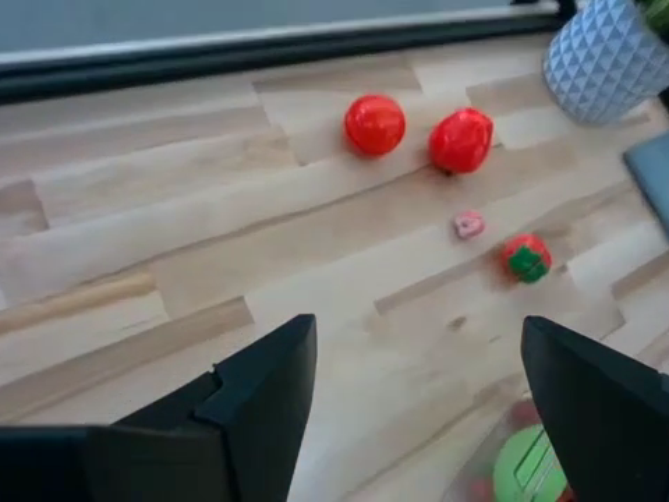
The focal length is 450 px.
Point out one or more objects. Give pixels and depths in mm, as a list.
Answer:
- green cap (527, 467): 320 mm

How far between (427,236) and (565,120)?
0.26m

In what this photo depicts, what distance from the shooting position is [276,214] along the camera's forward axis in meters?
0.38

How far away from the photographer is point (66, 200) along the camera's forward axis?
13.13 inches

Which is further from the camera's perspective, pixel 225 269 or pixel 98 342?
pixel 225 269

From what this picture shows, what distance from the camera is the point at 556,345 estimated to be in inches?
3.32

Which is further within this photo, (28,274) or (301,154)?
(301,154)

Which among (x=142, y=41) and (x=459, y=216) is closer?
(x=142, y=41)

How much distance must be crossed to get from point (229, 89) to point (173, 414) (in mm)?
376

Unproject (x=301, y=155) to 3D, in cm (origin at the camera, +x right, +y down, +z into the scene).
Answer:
(-2.7, -8.3, 39.9)

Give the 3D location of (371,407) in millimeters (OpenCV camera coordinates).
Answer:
(29, 123, 350)

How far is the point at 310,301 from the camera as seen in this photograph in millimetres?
362

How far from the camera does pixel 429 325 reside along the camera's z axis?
38.6 centimetres

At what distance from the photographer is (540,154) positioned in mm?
492

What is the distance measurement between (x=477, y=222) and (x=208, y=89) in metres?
0.26

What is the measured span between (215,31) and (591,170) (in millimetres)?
434

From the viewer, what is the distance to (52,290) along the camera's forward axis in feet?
1.03

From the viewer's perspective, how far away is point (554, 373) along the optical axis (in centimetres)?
8.6
